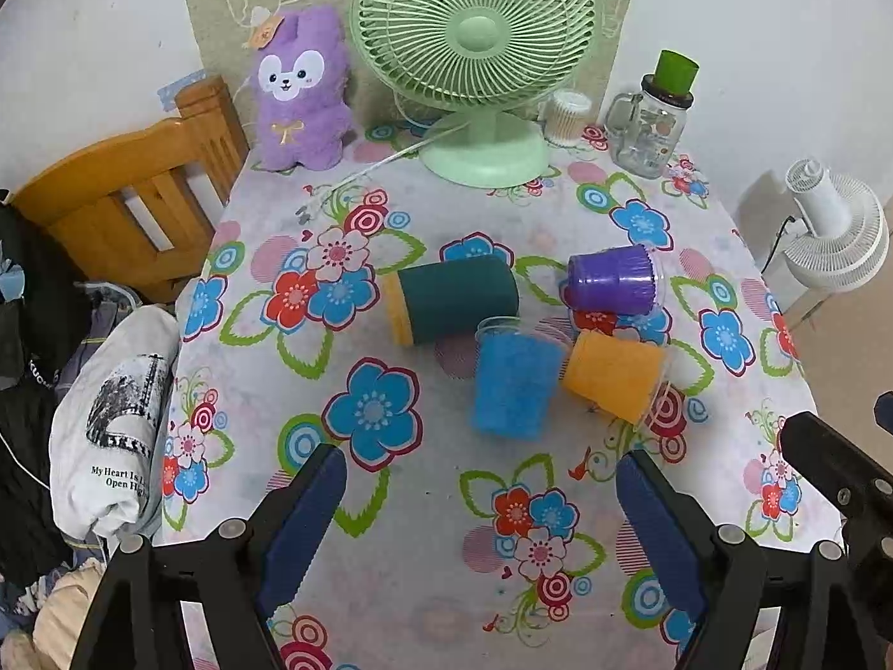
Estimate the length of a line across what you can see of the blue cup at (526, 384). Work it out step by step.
Physical size ≈ 6.1 cm
Edge pixels: (476, 369), (553, 393)
Apparent size = √((553 − 476)² + (393 − 369)²) = 81 px
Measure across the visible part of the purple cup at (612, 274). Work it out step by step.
Physical size ≈ 6.0 cm
Edge pixels: (612, 248), (612, 312)
Apparent size = 312 − 248 = 64 px
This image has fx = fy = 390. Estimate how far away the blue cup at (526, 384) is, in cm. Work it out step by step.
Depth = focal length × physical size / apparent size = 390 × 6.1 / 81 = 29.4 cm
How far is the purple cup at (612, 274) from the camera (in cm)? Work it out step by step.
Depth = focal length × physical size / apparent size = 390 × 6.0 / 64 = 36.6 cm
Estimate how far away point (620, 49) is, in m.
0.44
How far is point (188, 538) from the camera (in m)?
0.25
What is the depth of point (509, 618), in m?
0.25
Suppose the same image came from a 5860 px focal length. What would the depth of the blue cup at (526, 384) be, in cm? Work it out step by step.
Depth = focal length × physical size / apparent size = 5860 × 6.1 / 81 = 441.3 cm
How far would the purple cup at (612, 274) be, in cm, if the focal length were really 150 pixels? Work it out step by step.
Depth = focal length × physical size / apparent size = 150 × 6.0 / 64 = 14.1 cm
